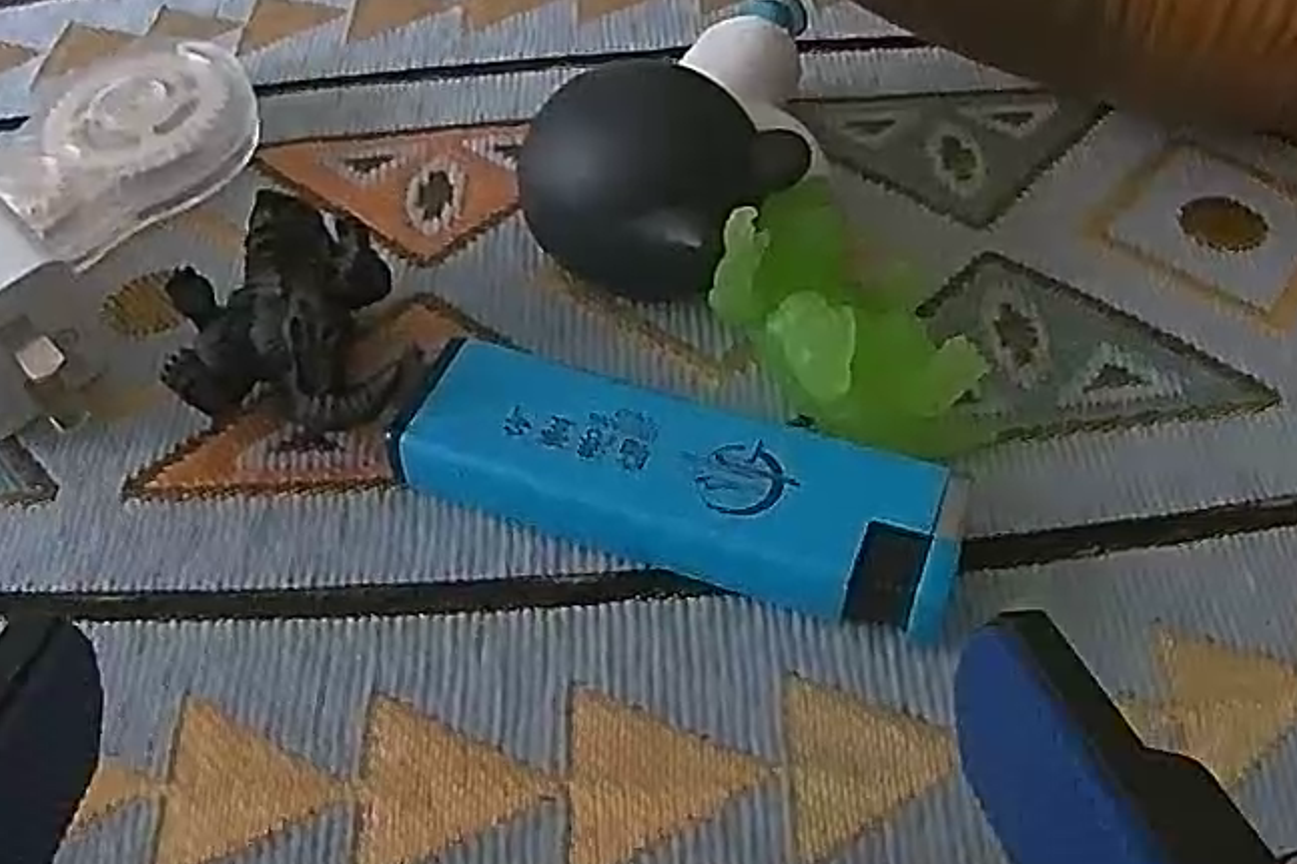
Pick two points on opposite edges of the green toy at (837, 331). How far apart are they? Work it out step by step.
Actual size ≈ 4.8 cm
Opposite edges: (729, 215), (953, 456)
Size in the image = √((953 − 729)² + (456 − 215)²) = 329 px
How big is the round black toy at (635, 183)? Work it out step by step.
Actual size ≈ 3.7 cm
Opposite edges: (564, 265), (721, 86)
Size in the image = √((721 − 564)² + (265 − 86)²) = 238 px
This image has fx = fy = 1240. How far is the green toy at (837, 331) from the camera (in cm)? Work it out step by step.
Distance = focal length × actual size ÷ size in the image = 1240 × 4.8 ÷ 329 = 18.1 cm
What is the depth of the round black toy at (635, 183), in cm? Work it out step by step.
Distance = focal length × actual size ÷ size in the image = 1240 × 3.7 ÷ 238 = 19.3 cm
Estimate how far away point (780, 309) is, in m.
0.173
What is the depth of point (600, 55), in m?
0.256
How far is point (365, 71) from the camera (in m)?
0.260
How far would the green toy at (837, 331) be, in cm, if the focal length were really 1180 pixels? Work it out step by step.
Distance = focal length × actual size ÷ size in the image = 1180 × 4.8 ÷ 329 = 17.2 cm
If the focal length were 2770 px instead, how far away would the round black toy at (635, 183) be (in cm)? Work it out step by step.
Distance = focal length × actual size ÷ size in the image = 2770 × 3.7 ÷ 238 = 43.1 cm
